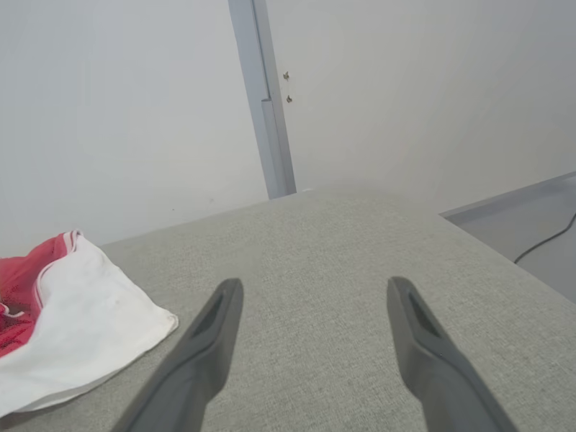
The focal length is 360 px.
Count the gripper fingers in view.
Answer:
Two fingers
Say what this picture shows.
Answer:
A gripper's two grey fingers reach over a grey, fabric-like surface with a red and white piece of cloth at the left.
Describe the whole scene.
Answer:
A grey, finely textured surface fills most of the lower part of the view, with two dark grey gripper fingers in front of it and red and white cloth lying at the left. Behind it is a plain pale wall with a grey vertical strip. A dark cable is visible at the right edge.
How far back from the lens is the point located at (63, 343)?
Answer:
9.6 inches.
